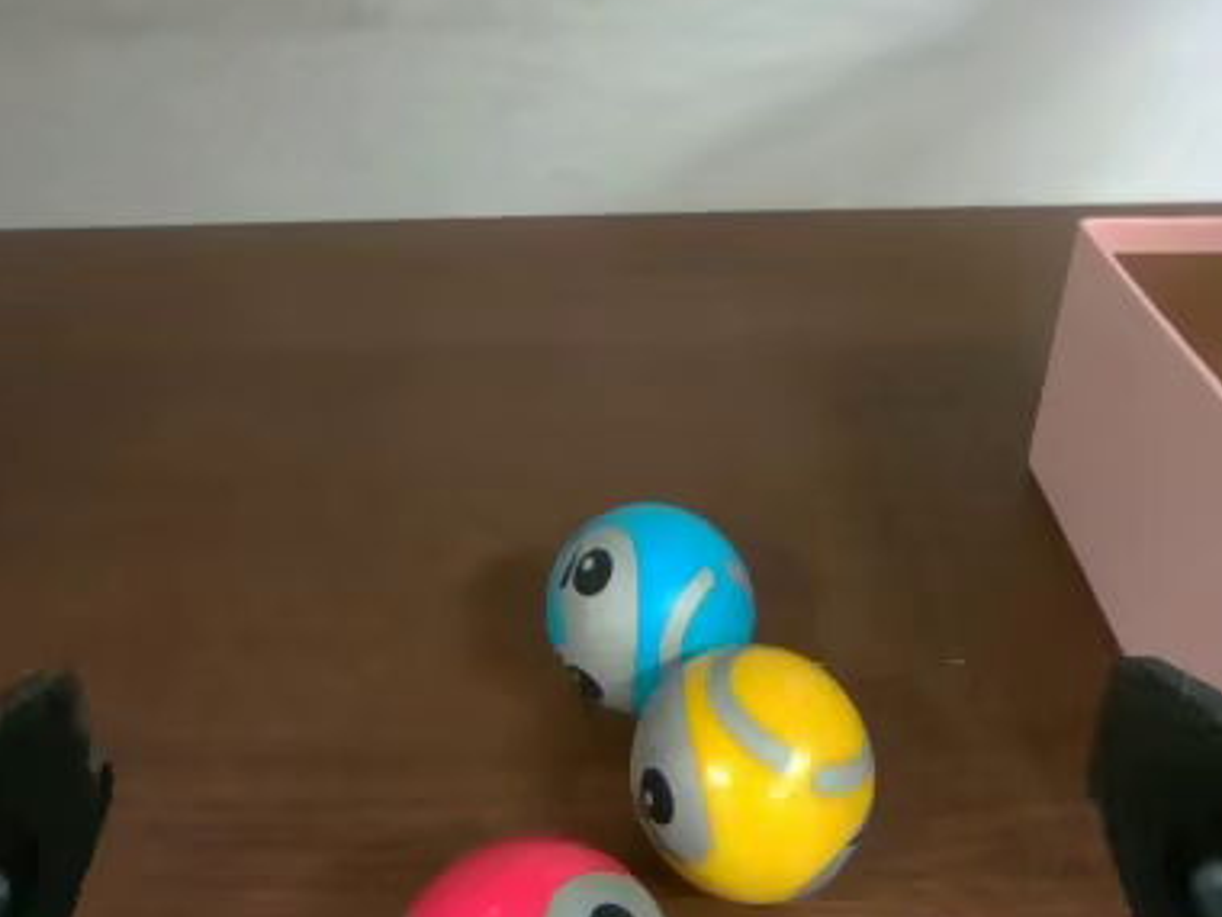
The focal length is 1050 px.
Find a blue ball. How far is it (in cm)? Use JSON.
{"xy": [651, 593], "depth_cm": 27.6}
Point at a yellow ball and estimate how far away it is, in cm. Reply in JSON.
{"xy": [750, 738], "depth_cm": 23.2}
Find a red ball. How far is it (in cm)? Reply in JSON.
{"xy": [528, 879], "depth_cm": 20.3}
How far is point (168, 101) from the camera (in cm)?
59.7
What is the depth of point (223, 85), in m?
0.593
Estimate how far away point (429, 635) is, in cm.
33.6
